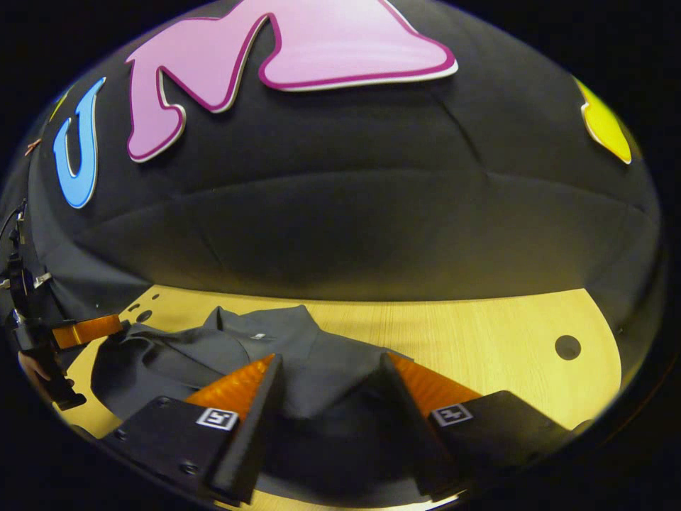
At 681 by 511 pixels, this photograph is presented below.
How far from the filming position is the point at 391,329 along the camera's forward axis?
0.31 metres

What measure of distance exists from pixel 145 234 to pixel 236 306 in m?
0.24

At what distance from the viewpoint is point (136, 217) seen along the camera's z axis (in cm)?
26.1

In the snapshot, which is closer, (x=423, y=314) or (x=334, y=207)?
(x=334, y=207)

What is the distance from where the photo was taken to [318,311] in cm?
36.5

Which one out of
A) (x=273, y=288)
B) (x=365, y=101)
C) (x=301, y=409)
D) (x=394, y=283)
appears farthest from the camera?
(x=273, y=288)

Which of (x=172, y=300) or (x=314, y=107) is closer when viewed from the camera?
(x=314, y=107)

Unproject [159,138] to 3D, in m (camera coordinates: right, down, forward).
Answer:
(-0.194, -0.150, 0.156)

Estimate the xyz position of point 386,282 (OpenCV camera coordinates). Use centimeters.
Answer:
(6.6, 4.2, 31.4)

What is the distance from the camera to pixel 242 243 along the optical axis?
0.925 feet

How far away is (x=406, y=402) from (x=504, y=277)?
0.29m

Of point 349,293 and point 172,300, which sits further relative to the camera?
point 172,300

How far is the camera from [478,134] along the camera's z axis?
14.3cm

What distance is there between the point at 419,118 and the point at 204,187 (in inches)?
9.05

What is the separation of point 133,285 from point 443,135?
2.848ft

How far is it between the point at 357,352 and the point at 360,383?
0.05 meters

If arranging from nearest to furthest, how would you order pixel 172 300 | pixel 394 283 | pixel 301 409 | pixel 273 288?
pixel 301 409 < pixel 394 283 < pixel 273 288 < pixel 172 300

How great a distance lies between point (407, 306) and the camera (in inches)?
13.53

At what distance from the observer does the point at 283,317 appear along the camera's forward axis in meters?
0.34

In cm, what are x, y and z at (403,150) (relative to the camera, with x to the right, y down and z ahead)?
(5.4, -10.1, 16.8)

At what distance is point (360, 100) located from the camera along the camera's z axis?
137 mm

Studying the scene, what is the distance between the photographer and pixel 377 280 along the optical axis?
314 millimetres

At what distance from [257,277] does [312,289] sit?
0.09m
